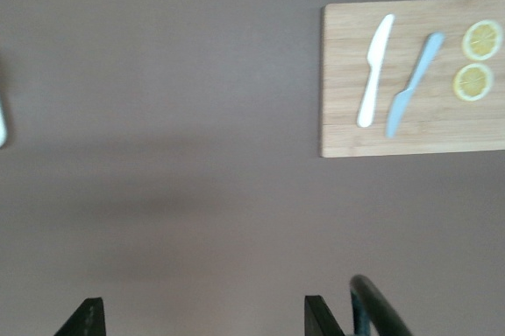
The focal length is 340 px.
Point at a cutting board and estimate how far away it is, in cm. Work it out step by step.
Pixel: (439, 122)
Edges: (410, 0), (415, 153)
Apparent size = √((415 - 410)² + (153 - 0)²) = 153 px
Real size ≈ 23.8 cm
Depth = focal length × real size / apparent size = 340 × 23.8 / 153 = 52.9 cm
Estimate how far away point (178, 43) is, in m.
0.53
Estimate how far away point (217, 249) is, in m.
0.61
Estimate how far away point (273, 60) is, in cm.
54.2
